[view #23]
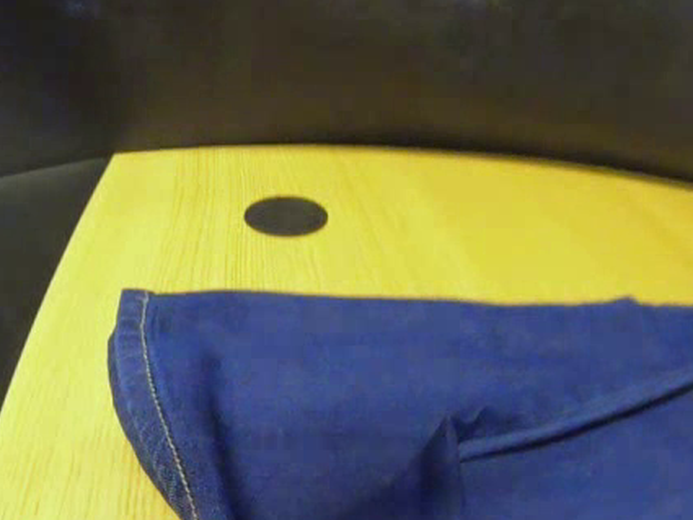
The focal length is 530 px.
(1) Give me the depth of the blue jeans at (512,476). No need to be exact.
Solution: About 0.18 m.
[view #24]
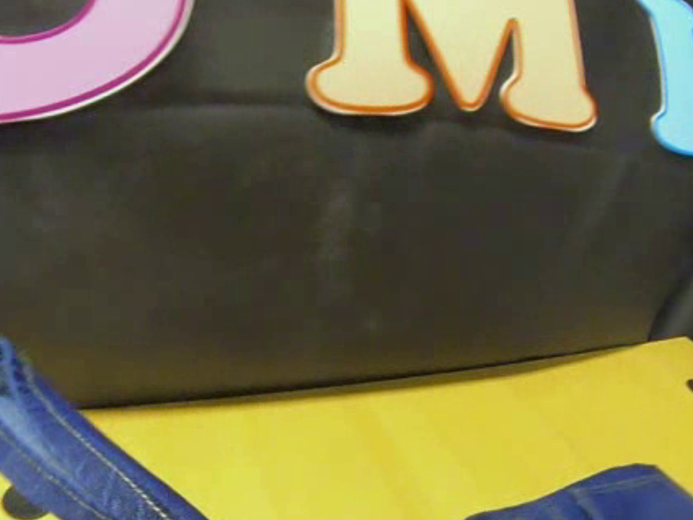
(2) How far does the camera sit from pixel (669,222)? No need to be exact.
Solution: About 0.64 m.
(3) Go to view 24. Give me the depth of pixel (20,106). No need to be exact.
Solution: About 0.32 m.
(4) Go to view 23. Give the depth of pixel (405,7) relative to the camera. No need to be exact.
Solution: About 0.37 m.
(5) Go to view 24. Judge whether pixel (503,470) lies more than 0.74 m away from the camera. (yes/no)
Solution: No.
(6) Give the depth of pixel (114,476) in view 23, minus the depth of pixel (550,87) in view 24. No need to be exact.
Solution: -0.32 m.
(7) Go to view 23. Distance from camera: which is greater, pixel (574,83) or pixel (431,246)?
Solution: Pixel (574,83).
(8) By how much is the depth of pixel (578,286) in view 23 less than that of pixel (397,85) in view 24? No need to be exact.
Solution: 0.09 m.
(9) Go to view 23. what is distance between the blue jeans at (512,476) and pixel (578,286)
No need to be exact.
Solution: About 0.19 m.
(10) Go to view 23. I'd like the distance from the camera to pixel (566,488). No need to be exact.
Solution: About 0.18 m.
